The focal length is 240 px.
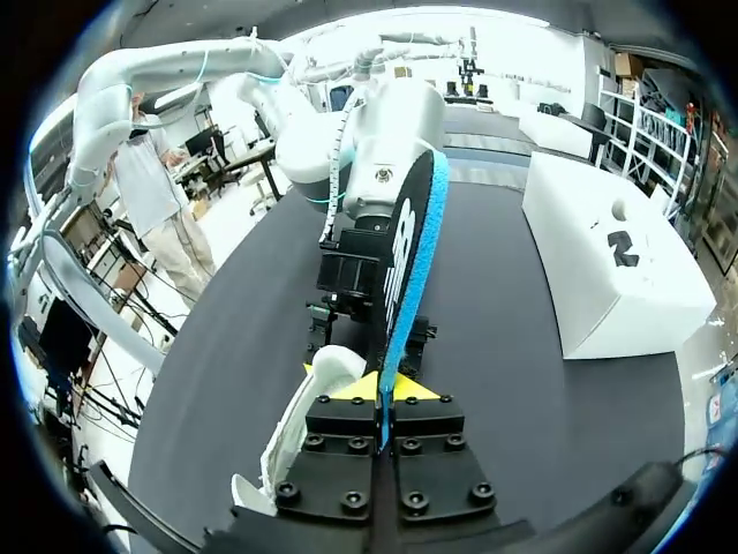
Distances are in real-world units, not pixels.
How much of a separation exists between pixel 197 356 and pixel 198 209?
3.74 m

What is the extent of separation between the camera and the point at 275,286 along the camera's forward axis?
40.6 centimetres

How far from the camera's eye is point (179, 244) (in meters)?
0.98

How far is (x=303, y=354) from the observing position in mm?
309

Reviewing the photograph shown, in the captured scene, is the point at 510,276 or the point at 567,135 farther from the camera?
the point at 567,135

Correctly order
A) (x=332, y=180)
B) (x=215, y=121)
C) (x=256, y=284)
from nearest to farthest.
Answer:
(x=332, y=180)
(x=256, y=284)
(x=215, y=121)

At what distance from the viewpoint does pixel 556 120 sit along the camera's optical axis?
0.80 meters

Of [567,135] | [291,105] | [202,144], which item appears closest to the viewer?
[291,105]

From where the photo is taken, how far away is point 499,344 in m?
0.28

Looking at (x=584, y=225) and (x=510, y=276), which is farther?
(x=510, y=276)

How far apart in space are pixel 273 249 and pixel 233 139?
534.3 cm

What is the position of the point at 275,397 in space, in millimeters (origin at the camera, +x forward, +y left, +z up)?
(268, 146, -148)

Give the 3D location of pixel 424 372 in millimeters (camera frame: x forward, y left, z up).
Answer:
(276, -46, -106)

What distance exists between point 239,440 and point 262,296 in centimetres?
25.2

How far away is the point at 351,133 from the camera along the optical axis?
244 millimetres

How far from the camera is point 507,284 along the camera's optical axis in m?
0.35

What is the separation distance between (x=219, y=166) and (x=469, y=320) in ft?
14.70

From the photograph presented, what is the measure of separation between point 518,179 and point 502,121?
1067mm

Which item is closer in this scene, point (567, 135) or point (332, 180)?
point (332, 180)

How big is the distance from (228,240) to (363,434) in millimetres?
2644

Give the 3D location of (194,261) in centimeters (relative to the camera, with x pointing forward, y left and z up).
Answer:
(113.1, 117.1, 13.8)

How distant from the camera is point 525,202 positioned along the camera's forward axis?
1.489ft

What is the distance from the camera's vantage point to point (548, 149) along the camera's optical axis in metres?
0.83
